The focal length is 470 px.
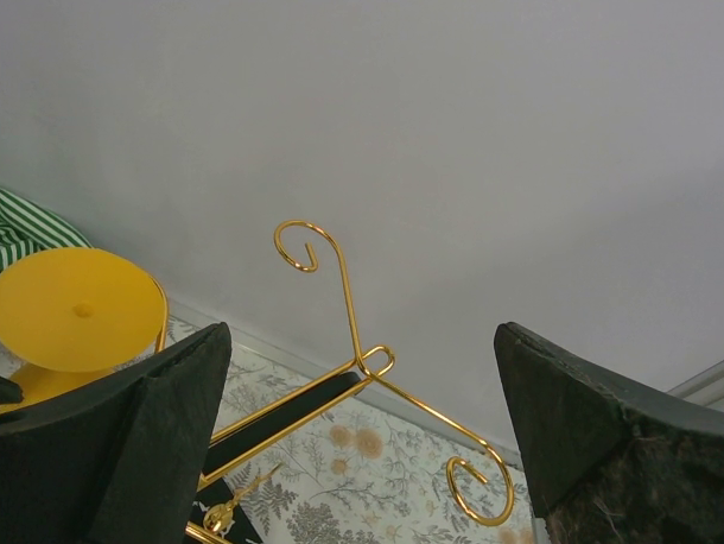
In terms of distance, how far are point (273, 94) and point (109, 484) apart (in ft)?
1.285

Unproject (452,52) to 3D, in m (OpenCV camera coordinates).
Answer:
(0.073, -0.177, 0.372)

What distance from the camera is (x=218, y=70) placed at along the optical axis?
0.410m

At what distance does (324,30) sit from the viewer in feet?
1.235

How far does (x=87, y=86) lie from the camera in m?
0.439

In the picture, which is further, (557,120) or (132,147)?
(132,147)

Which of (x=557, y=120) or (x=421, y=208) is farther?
(x=421, y=208)

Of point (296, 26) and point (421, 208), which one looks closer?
point (296, 26)

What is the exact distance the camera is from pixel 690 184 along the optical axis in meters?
0.411

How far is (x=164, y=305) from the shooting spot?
0.251m

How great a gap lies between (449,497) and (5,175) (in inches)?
25.94

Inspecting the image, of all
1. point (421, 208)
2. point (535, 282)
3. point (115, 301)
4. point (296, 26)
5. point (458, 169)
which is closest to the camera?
point (115, 301)

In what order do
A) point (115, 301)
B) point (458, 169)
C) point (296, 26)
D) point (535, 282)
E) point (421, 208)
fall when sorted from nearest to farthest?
point (115, 301)
point (296, 26)
point (458, 169)
point (421, 208)
point (535, 282)

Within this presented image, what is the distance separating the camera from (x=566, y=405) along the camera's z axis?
97 millimetres

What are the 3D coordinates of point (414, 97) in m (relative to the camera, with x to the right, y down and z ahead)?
(0.046, -0.150, 0.400)

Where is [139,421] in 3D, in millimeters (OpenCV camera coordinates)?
(-43, 29, 90)

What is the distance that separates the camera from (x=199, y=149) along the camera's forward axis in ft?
1.521

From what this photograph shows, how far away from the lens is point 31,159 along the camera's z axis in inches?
19.85

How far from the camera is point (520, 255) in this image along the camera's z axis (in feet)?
1.601

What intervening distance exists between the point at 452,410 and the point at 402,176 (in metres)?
0.384

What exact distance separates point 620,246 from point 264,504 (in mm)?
453

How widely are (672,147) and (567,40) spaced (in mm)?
136

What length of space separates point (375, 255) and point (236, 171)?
171 mm
